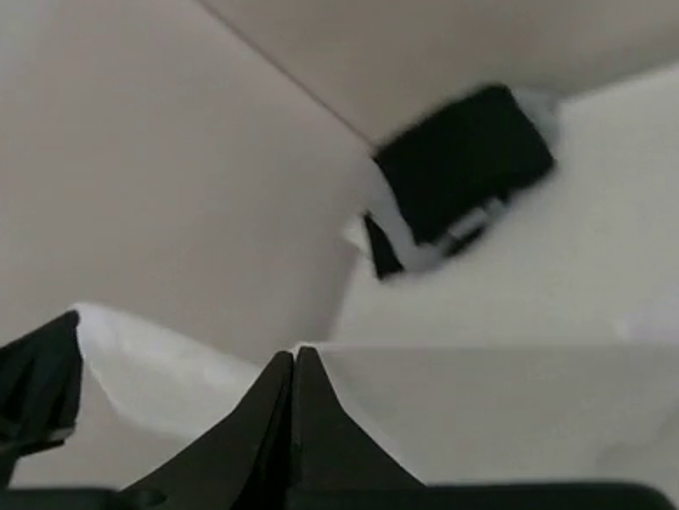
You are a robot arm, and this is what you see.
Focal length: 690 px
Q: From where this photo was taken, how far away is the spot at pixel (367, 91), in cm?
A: around 105.7 centimetres
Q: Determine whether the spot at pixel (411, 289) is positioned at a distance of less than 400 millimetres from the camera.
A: no
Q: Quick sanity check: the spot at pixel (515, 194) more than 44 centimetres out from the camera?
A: yes
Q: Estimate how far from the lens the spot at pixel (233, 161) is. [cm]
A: around 104.2 centimetres
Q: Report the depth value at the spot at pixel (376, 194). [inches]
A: around 37.3 inches
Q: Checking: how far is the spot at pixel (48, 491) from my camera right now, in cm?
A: around 3.4 centimetres
